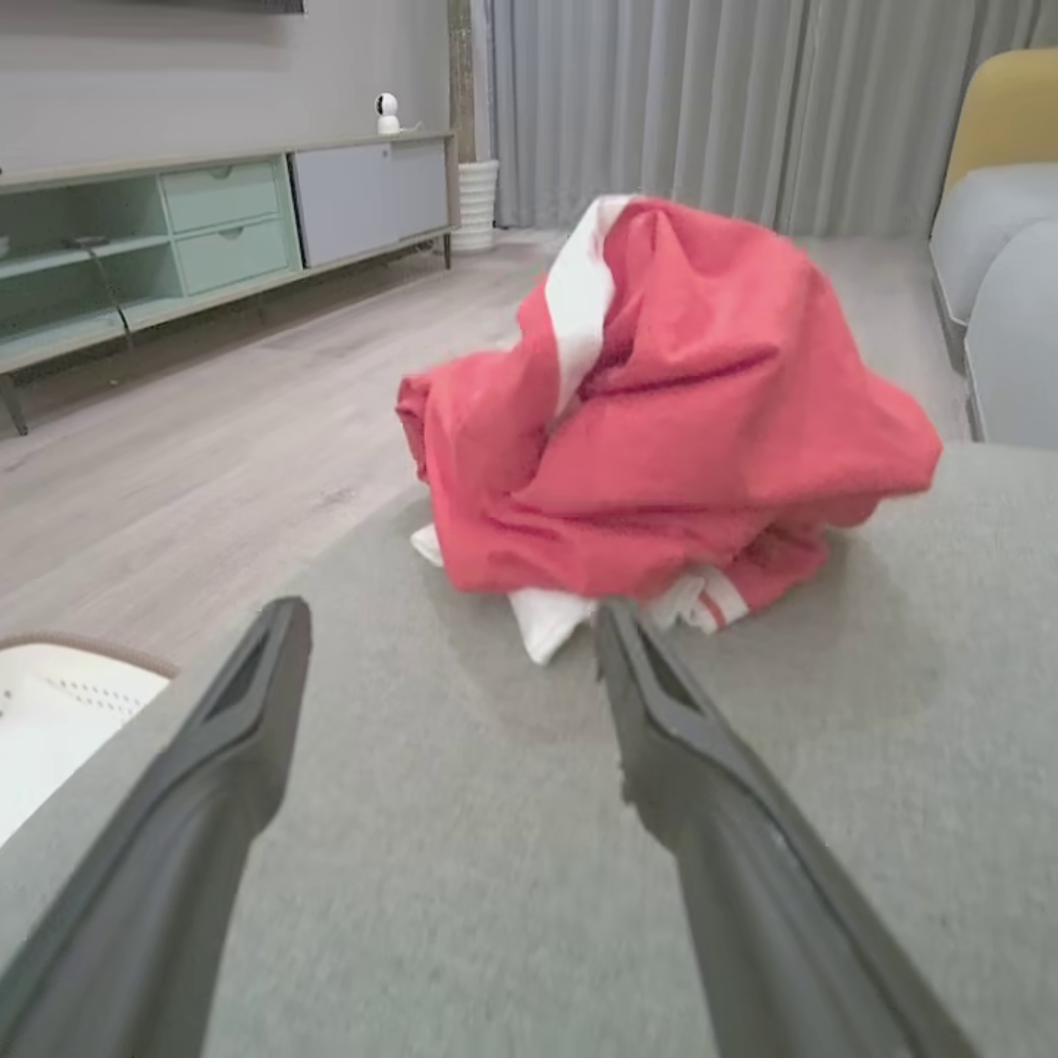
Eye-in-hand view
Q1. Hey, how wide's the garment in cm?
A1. 16.6 centimetres

